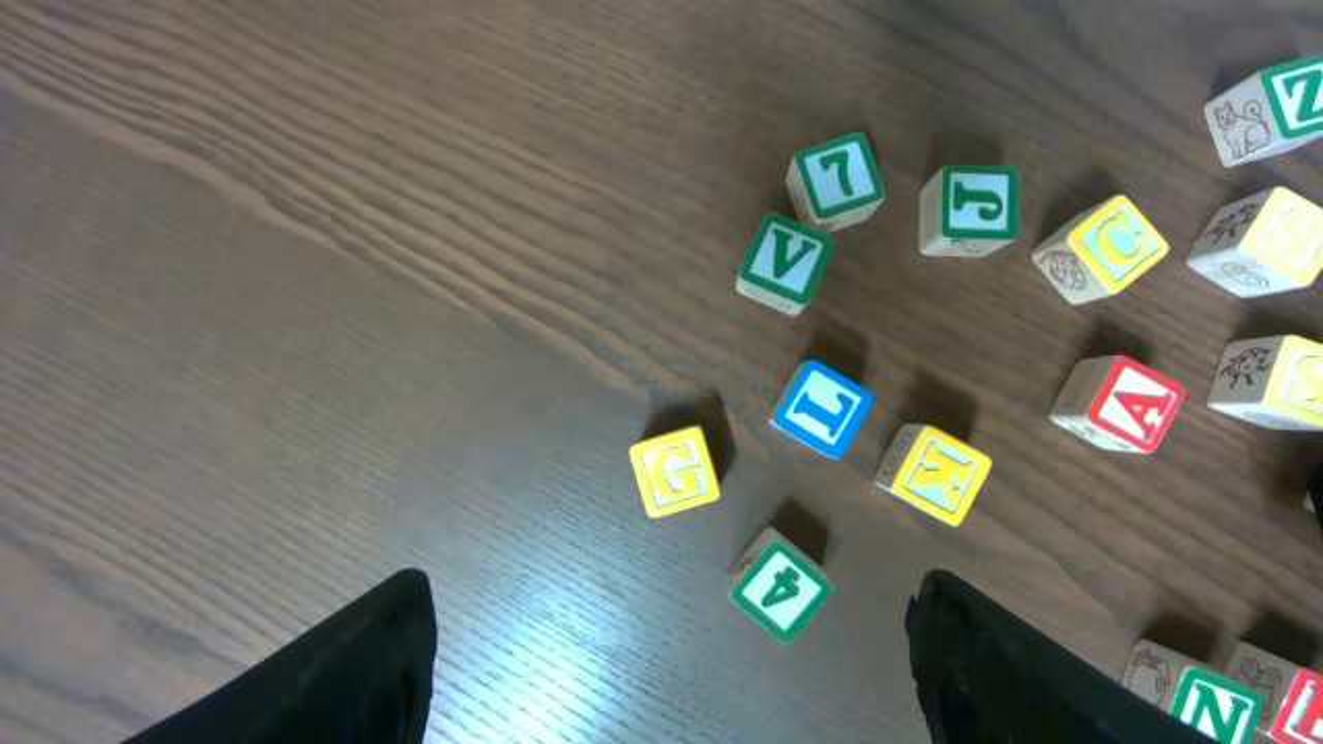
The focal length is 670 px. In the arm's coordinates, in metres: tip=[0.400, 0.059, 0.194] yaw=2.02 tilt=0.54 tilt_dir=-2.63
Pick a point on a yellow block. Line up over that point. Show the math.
Yellow block: at (672, 461)
Going straight down, the gripper lands at: (679, 493)
Offset right in the image ≈ -0.002 m
Offset up in the image ≈ 0.012 m
Image right, in the arm's axes = (cos(yaw), sin(yaw)) = (cos(2.02), sin(2.02)) = (-0.434, 0.901)
Image up, in the arm's axes = (-sin(yaw), cos(yaw)) = (-0.901, -0.434)
Move = offset right * image right + offset up * image up = -0.002 * (-0.434, 0.901) + 0.012 * (-0.901, -0.434) = (-0.010, -0.007) m
Target = tip + move = (0.400, 0.059) + (-0.010, -0.007) = (0.390, 0.052) m
Distance to move = sqrt((-0.010)^2 + (-0.007)^2) = 0.012 m
Lined up to begin with (within 0.02 m)? 0.012 < 0.02, so yes
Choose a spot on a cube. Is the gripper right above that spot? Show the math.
Cube: at (1104, 246)
Going straight down, the gripper lands at: (679, 493)
Offset right in the image ≈ 0.167 m
Offset up in the image ≈ 0.097 m
Image right, in the arm's axes = (cos(yaw), sin(yaw)) = (cos(2.02), sin(2.02)) = (-0.434, 0.901)
Image up, in the arm's axes = (-sin(yaw), cos(yaw)) = (-0.901, -0.434)
Move = offset right * image right + offset up * image up = 0.167 * (-0.434, 0.901) + 0.097 * (-0.901, -0.434) = (-0.160, 0.108) m
Target = tip + move = (0.400, 0.059) + (-0.160, 0.108) = (0.240, 0.167) m
Distance to move = sqrt((-0.160)^2 + 0.108^2) = 0.193 m
Lined up (within 0.02 m)? 0.193 >= 0.02, so no
